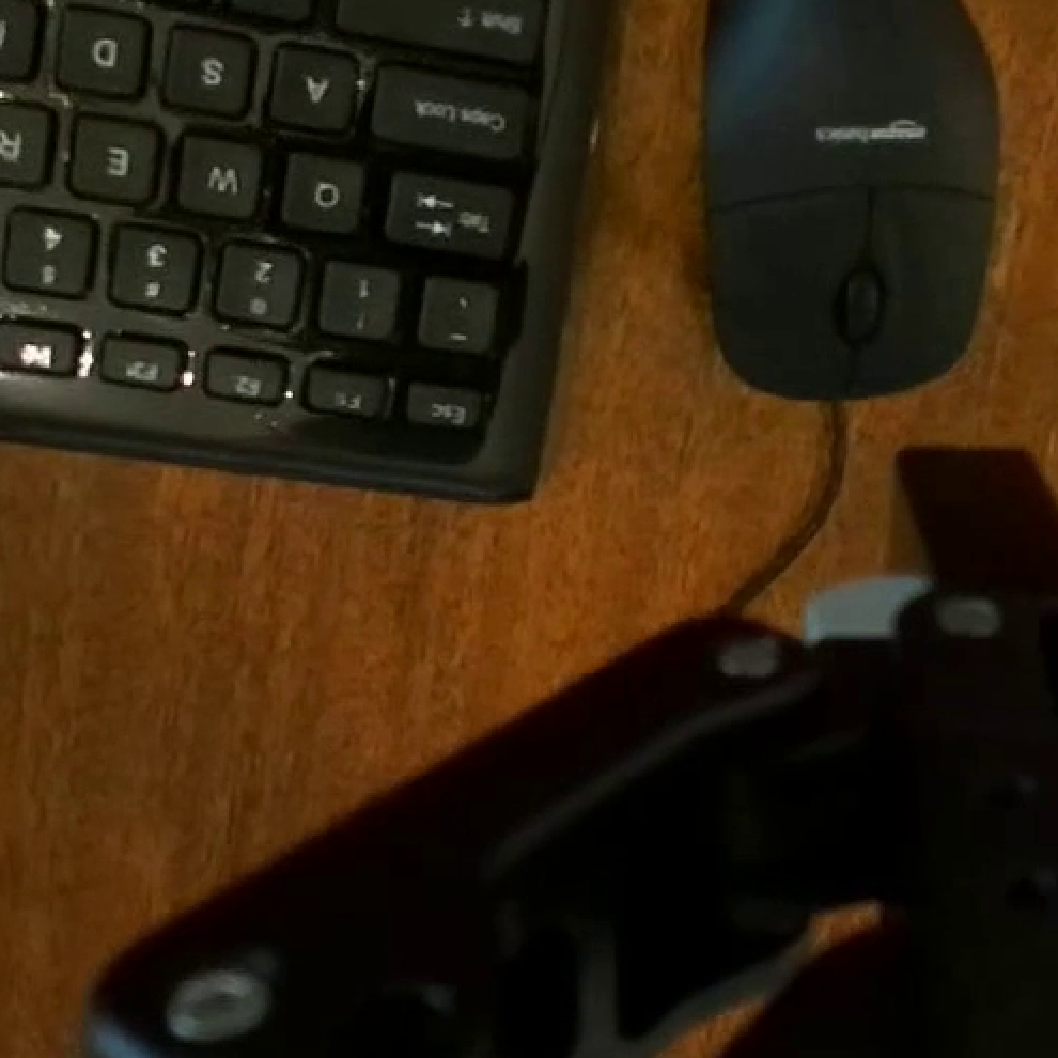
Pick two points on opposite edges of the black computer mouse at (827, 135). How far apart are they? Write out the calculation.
Actual size: about 5.7 cm
Endpoints: (706, 135), (997, 135)
Apparent size = 997 - 706 = 291 px
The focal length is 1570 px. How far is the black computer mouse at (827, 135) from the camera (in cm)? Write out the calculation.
Depth = focal length * actual size / apparent size = 1570 * 5.7 / 291 = 30.8 cm
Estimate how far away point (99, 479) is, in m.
0.322
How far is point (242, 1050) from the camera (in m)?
0.082
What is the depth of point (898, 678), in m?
0.119
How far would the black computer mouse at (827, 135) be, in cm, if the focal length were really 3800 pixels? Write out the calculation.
Depth = focal length * actual size / apparent size = 3800 * 5.7 / 291 = 74.4 cm
